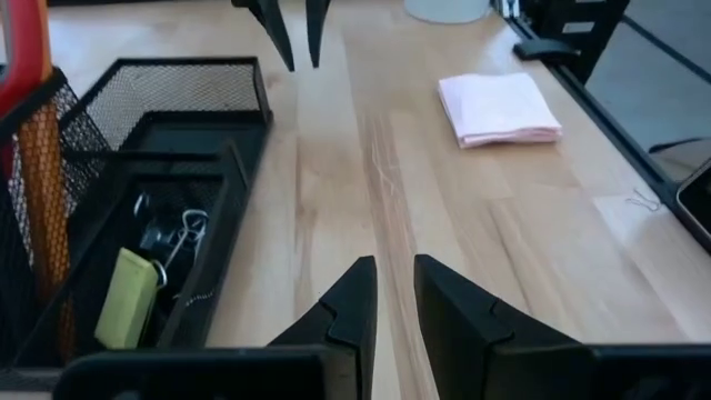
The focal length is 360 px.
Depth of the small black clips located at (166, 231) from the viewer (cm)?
20.1 centimeters.

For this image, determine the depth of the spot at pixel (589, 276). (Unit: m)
0.192 meters.

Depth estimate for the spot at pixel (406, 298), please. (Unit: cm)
18.6 centimeters.

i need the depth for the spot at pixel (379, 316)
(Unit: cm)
18.0 centimeters.

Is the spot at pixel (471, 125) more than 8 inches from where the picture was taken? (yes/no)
Yes.

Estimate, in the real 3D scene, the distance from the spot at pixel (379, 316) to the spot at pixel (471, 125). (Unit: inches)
6.2 inches.

